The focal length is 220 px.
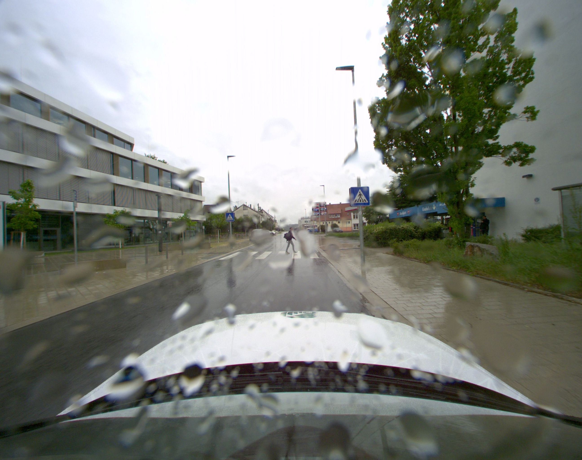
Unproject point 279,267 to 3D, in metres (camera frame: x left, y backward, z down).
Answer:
(0.63, -8.71, 1.54)

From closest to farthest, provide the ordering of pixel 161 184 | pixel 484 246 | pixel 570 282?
pixel 570 282 → pixel 484 246 → pixel 161 184

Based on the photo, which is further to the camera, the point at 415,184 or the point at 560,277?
the point at 415,184

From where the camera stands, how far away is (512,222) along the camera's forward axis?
13.4 m

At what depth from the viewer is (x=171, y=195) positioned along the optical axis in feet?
130

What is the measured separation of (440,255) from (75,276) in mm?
14104

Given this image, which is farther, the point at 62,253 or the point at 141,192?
the point at 141,192

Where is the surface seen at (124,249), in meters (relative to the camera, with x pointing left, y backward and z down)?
(17.30, -22.13, 2.05)

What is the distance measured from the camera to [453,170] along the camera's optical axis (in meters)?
10.1

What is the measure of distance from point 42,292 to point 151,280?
2.42m

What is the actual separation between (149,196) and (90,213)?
8771 mm

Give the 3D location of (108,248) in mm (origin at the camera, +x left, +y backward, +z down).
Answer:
(20574, -23981, 2126)

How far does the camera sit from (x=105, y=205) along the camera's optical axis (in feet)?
94.8

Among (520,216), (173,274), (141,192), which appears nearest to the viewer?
(173,274)

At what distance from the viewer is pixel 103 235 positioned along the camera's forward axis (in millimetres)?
29263

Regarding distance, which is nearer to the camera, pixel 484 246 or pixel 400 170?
pixel 484 246

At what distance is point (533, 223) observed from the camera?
12.3m

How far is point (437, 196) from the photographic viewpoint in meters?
10.9

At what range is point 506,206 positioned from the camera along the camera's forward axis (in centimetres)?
1373

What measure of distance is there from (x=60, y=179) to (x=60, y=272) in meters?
24.9

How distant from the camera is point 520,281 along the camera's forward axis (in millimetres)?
4850

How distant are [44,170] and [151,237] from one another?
23148 millimetres

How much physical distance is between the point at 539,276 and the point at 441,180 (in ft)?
21.1
